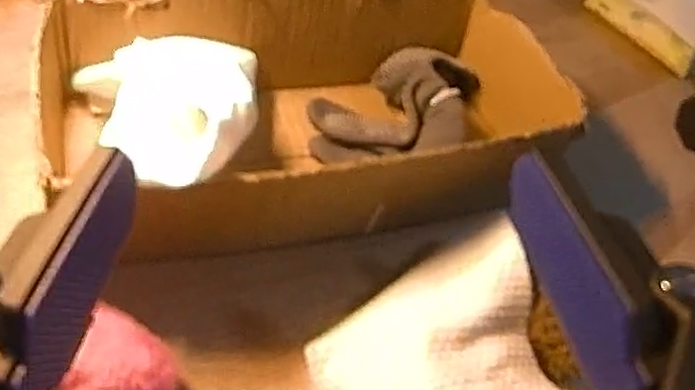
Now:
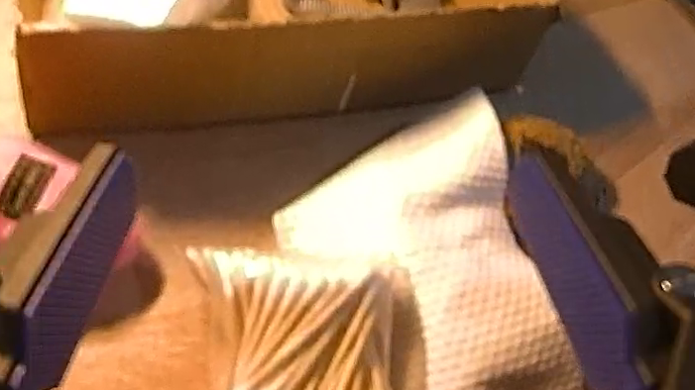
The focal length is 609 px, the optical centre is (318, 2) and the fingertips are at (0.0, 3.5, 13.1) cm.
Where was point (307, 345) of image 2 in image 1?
out of view
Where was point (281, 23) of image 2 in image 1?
[312, 170]
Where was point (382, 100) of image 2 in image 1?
[408, 220]
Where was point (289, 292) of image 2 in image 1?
out of view
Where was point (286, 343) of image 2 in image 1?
out of view
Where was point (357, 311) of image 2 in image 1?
out of view
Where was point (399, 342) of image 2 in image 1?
out of view
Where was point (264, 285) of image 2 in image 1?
out of view
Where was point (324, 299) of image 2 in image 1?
out of view
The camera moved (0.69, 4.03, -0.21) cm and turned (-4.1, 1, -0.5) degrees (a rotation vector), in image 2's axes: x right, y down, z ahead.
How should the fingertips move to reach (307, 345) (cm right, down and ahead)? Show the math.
Same point in image 1: out of view, so can't triangulate
Estimated depth ≈ 16.3 cm
Right of the camera ≈ -0.3 cm
Down from the camera ≈ 10.4 cm
From the fingertips = (right, down, depth) - fingertips = (-0.3, 10.4, 16.3) - (0.0, 3.5, 13.1) = (-0.3, 6.9, 3.2) cm
Between the fingers? no
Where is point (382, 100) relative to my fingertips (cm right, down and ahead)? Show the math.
Same point in image 1: (408, 220)
Lens distortion: too large to triangulate
Estimated depth ≈ 29.8 cm
Right of the camera = (x - centre x) · depth / focal length = (382 - 318) · 29.8 / 609 = 3.1 cm
Down from the camera = (y - centre y) · depth / focal length = (100 - 2) · 29.8 / 609 = 4.8 cm
From the fingertips = (right, down, depth) - fingertips = (3.1, 4.8, 29.8) - (0.0, 3.5, 13.1) = (3.1, 1.3, 16.7) cm
Between the fingers? no
